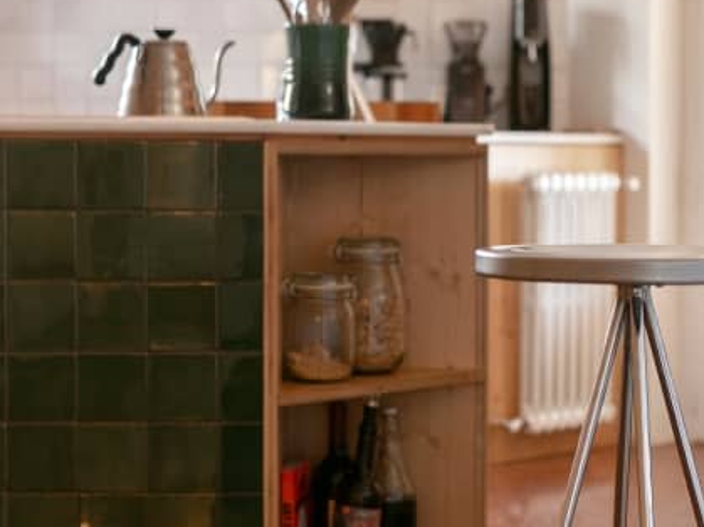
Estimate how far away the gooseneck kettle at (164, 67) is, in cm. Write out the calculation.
Endpoints: (94, 72), (222, 75)
Actual size ~ 21.7 cm
Size in pixels = sqrt((222 - 94)**2 + (75 - 72)**2) = 128 px
Focal length ~ 1850 px
Distance from the camera = focal length * actual size / size in pixels = 1850 * 21.7 / 128 = 313.6 cm
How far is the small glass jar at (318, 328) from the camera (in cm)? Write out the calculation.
Endpoints: (317, 273), (319, 384)
Actual size ~ 17.5 cm
Size in pixels = sqrt((319 - 317)**2 + (384 - 273)**2) = 111 px
Distance from the camera = focal length * actual size / size in pixels = 1850 * 17.5 / 111 = 291.7 cm
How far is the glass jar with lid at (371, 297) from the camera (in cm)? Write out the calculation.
Endpoints: (365, 235), (380, 374)
Actual size ~ 23.0 cm
Size in pixels = sqrt((380 - 365)**2 + (374 - 235)**2) = 140 px
Distance from the camera = focal length * actual size / size in pixels = 1850 * 23.0 / 140 = 303.9 cm
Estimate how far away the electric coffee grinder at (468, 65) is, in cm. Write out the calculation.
Endpoints: (468, 18), (468, 124)
Actual size ~ 31.6 cm
Size in pixels = 124 - 18 = 106 px
Distance from the camera = focal length * actual size / size in pixels = 1850 * 31.6 / 106 = 551.5 cm
